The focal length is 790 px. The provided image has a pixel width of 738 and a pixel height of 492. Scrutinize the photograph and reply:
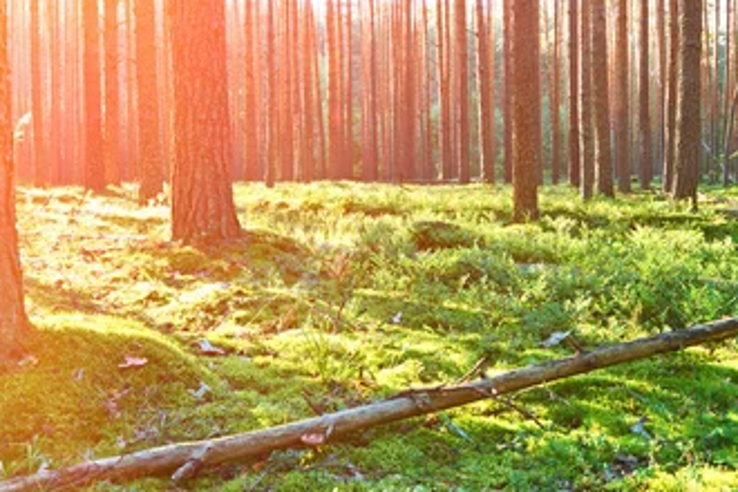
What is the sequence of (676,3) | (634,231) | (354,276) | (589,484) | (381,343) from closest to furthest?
(589,484), (381,343), (354,276), (634,231), (676,3)

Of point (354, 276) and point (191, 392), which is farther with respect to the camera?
point (354, 276)

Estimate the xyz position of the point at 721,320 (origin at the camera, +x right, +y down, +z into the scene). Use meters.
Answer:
(2.73, 0.58, 5.91)

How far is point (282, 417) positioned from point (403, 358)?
1.41 m

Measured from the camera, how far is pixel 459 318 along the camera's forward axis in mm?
6916

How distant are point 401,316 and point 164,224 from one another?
5.38m

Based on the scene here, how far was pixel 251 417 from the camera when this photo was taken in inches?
189

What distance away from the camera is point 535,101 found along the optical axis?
11794 mm

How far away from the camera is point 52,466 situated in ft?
13.5

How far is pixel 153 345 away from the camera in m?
5.51

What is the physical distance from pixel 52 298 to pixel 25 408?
297 cm

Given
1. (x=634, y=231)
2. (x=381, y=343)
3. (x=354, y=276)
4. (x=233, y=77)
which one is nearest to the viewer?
(x=381, y=343)

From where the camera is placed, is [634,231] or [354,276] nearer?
[354,276]

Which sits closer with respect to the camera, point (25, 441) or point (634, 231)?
point (25, 441)

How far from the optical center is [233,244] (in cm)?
880

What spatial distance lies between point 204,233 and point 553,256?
4008 mm

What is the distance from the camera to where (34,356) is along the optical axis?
16.5 ft

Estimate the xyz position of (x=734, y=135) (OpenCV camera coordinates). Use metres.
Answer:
(20.67, -6.24, 42.68)

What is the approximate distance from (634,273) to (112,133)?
54.9 feet

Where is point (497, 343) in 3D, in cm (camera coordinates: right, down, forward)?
(102, 77, 618)

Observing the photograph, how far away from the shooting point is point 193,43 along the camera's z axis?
27.7 ft

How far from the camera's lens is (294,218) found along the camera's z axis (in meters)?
12.5

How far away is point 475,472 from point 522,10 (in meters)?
9.02
